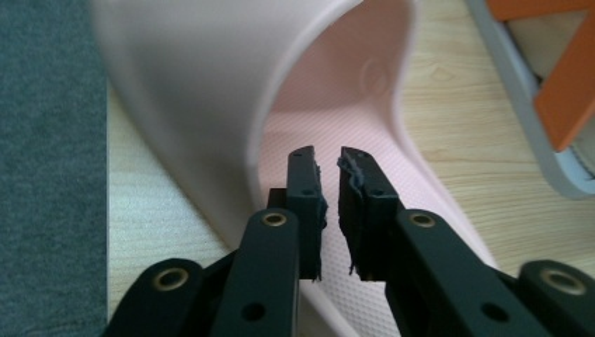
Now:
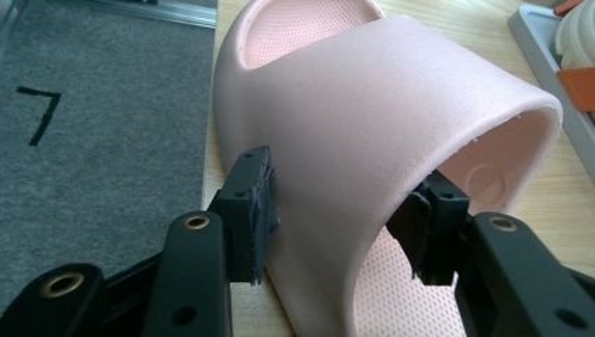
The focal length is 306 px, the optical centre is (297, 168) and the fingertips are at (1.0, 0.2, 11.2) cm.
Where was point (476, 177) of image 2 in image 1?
[368, 73]
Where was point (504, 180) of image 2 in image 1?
[389, 71]
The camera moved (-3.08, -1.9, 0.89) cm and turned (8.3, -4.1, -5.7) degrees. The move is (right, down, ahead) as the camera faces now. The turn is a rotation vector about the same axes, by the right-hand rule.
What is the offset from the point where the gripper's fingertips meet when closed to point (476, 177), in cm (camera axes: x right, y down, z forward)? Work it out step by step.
Same point in image 1: (368, 73)
Lens distortion: small
Without the rotation = (368, 73) rotated by (-8.3, 4.1, 5.7) degrees = (396, 127)
Parallax in x = 396 - 476 = -80 px
Pixels from centre = 396 - 297 = 99 px
Depth = (focal length · move right - pixels from centre · move ahead) / parallax = (306 · (-3.08) - 99 · 0.89) / (-80) = (-942.48 - 88.11) / (-80) = -1030.59 / (-80) = 12.9 cm
Right of the camera = (x - centre x) · depth / focal length = (476 - 297) · 12.9 / 306 = 7.5 cm
Down from the camera = (y - centre y) · depth / focal length = (177 - 168) · 12.9 / 306 = 0.4 cm
From the fingertips = (right, down, depth) - fingertips = (7.5, 0.4, 12.9) - (1.0, 0.2, 11.2) = (6.5, 0.2, 1.7) cm
Between the fingers? no
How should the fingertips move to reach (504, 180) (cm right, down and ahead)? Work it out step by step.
Same point in image 1: (389, 71)
Lens distortion: small
Without the rotation = (389, 71) rotated by (-8.3, 4.1, 5.7) degrees = (417, 127)
Parallax in x = 417 - 504 = -87 px
Pixels from centre = 417 - 297 = 120 px
Depth = (focal length · move right - pixels from centre · move ahead) / parallax = (306 · (-3.08) - 120 · 0.89) / (-87) = (-942.48 - 106.8) / (-87) = -1049.28 / (-87) = 12.1 cm
Right of the camera = (x - centre x) · depth / focal length = (504 - 297) · 12.1 / 306 = 8.2 cm
Down from the camera = (y - centre y) · depth / focal length = (180 - 168) · 12.1 / 306 = 0.5 cm
From the fingertips = (right, down, depth) - fingertips = (8.2, 0.5, 12.1) - (1.0, 0.2, 11.2) = (7.2, 0.3, 0.9) cm
Between the fingers? no
